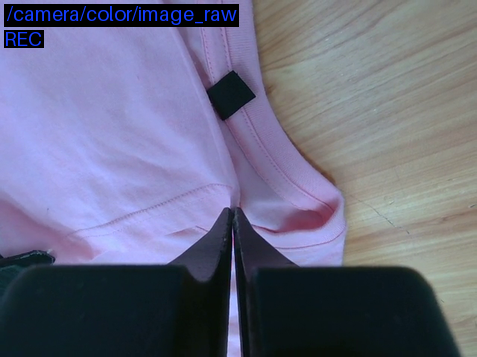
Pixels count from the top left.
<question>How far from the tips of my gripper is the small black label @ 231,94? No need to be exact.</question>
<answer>Close to 6 centimeters.</answer>
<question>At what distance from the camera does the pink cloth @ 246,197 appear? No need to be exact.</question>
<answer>Close to 16 centimeters.</answer>
